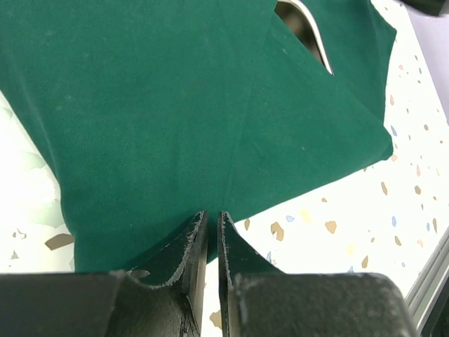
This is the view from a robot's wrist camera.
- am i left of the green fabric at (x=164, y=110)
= No
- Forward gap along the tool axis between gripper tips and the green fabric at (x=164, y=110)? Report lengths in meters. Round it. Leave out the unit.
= 0.05
